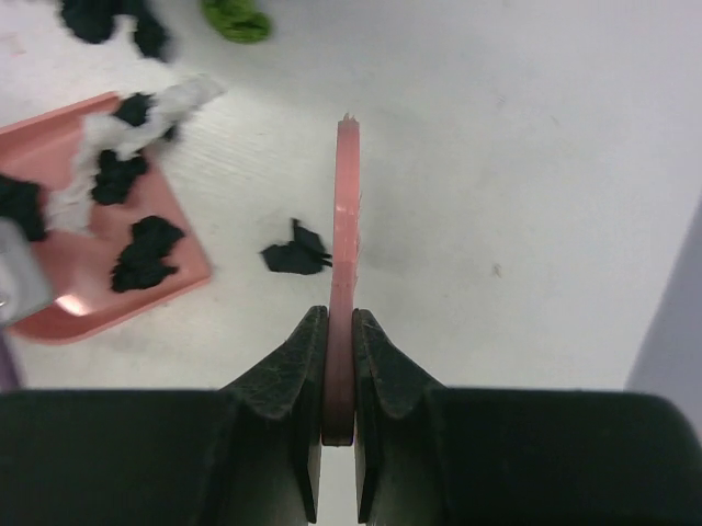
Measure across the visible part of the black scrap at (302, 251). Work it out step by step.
Physical span ≈ 4.0 cm
Edge pixels: (283, 272), (319, 234)
Apparent span = sqrt((319 - 283)^2 + (272 - 234)^2) = 52 px
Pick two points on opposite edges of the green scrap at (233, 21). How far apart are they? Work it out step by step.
Physical span ≈ 4.1 cm
Edge pixels: (208, 21), (270, 21)
Apparent span = 270 - 208 = 62 px
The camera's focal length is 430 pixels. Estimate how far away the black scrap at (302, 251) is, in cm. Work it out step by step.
Depth = focal length * physical span / apparent span = 430 * 4.0 / 52 = 33.1 cm
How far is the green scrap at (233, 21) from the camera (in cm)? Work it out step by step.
Depth = focal length * physical span / apparent span = 430 * 4.1 / 62 = 28.4 cm
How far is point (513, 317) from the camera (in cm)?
39.1
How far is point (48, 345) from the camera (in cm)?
31.5
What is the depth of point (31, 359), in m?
0.314
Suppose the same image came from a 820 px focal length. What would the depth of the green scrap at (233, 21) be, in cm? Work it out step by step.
Depth = focal length * physical span / apparent span = 820 * 4.1 / 62 = 54.2 cm
